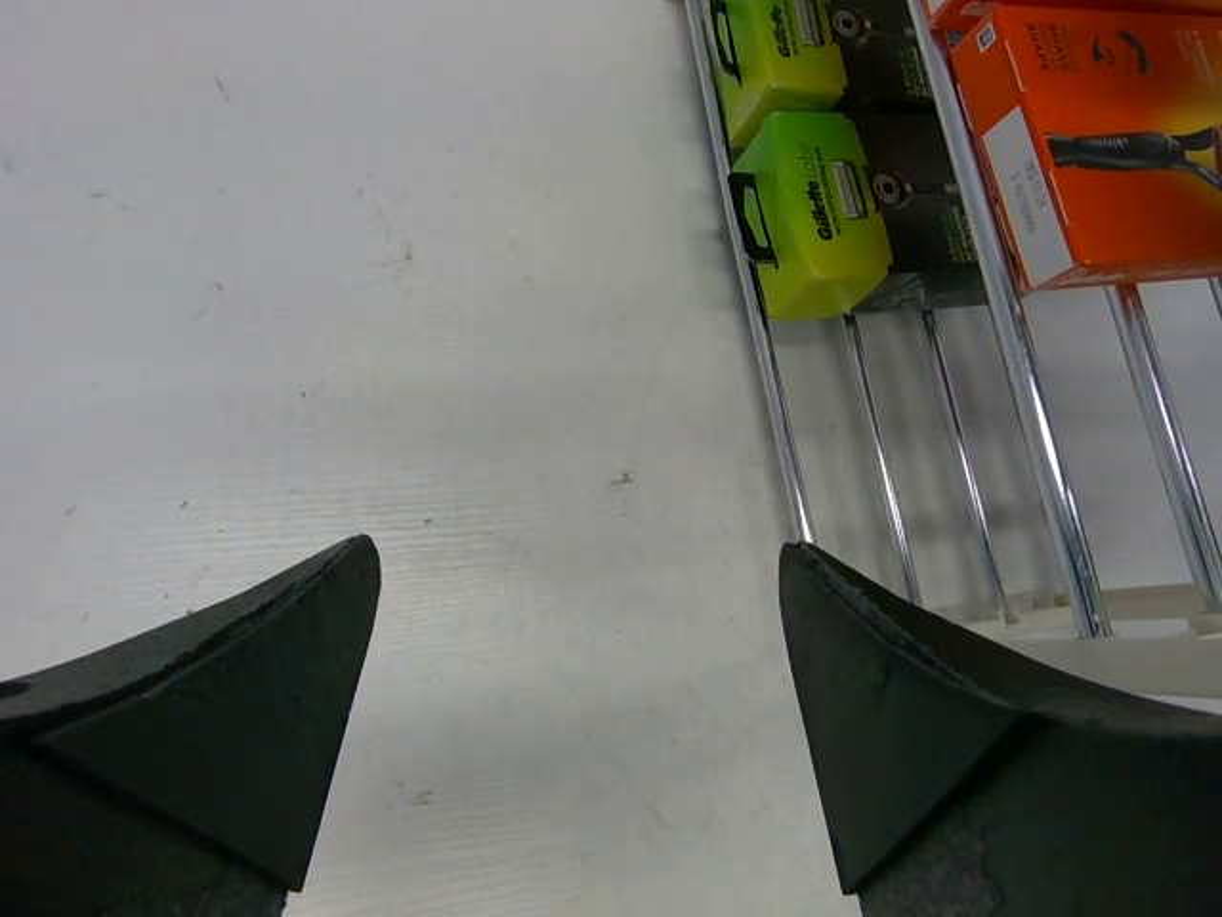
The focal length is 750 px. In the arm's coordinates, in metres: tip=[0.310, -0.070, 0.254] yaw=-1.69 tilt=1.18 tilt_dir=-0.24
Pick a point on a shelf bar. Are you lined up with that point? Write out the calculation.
Shelf bar: pixel (1190, 511)
Where the gripper would land if it went straight down: (467, 627)
Error right in the image ≈ 0.232 m
Error up in the image ≈ 0.035 m
Image right, in the arm's axes = (cos(yaw), sin(yaw)) = (cos(-1.69), sin(-1.69)) = (-0.119, -0.993)
Image up, in the arm's axes = (-sin(yaw), cos(yaw)) = (0.993, -0.119)
Move = error right · image right + error up · image up = 0.232 · (-0.119, -0.993) + 0.035 · (0.993, -0.119) = (0.007, -0.235) m
New position = tip + move = (0.310, -0.070) + (0.007, -0.235) = (0.317, -0.305) m
Distance to move = √(0.007² + (-0.235)²) = 0.235 m
Lined up (within 0.02 m)? 0.235 ≥ 0.02, so no
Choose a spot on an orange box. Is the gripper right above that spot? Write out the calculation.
Orange box: pixel (1093, 106)
Where the gripper would land if it went straight down: (467, 627)
Error right in the image ≈ 0.182 m
Error up in the image ≈ 0.168 m
Image right, in the arm's axes = (cos(yaw), sin(yaw)) = (cos(-1.69), sin(-1.69)) = (-0.119, -0.993)
Image up, in the arm's axes = (-sin(yaw), cos(yaw)) = (0.993, -0.119)
Move = error right · image right + error up · image up = 0.182 · (-0.119, -0.993) + 0.168 · (0.993, -0.119) = (0.145, -0.201) m
New position = tip + move = (0.310, -0.070) + (0.145, -0.201) = (0.455, -0.271) m
Distance to move = √(0.145² + (-0.201)²) = 0.248 m
Lined up (within 0.02 m)? 0.248 ≥ 0.02, so no
